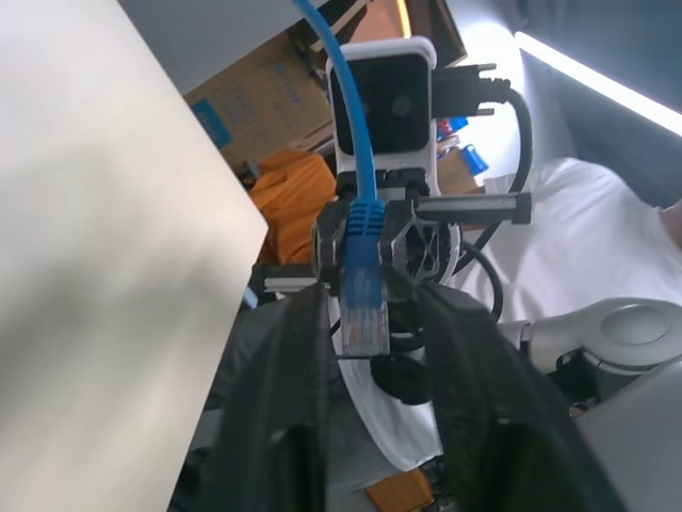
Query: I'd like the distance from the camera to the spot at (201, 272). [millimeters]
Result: 405 millimeters
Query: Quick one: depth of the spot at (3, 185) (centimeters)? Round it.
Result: 24 centimeters
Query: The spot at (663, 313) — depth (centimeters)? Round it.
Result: 27 centimeters
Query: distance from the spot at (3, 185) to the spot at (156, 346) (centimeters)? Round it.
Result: 14 centimeters
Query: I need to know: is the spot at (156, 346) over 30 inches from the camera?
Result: No
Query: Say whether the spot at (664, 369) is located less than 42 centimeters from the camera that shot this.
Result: Yes
